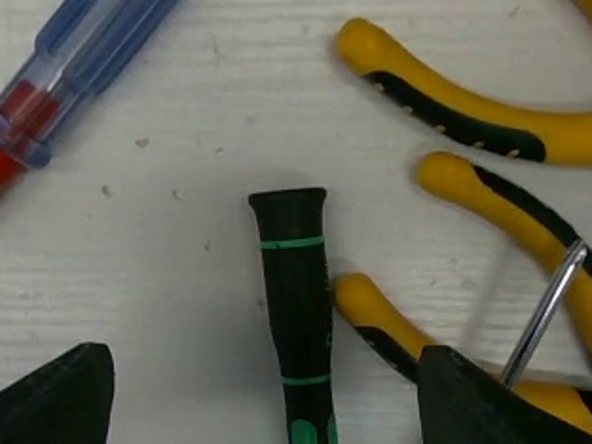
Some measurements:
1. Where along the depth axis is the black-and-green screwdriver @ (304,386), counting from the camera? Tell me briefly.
Close to 18.4 cm.
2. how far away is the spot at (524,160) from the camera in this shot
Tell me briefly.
Close to 18.9 cm.
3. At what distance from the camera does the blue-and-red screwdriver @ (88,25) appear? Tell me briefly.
I'd estimate 17.3 cm.
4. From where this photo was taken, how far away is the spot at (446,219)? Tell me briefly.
I'd estimate 19.7 cm.
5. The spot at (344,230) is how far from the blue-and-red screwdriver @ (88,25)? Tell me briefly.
They're about 8.0 cm apart.
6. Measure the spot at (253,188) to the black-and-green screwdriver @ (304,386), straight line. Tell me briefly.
~5.2 cm
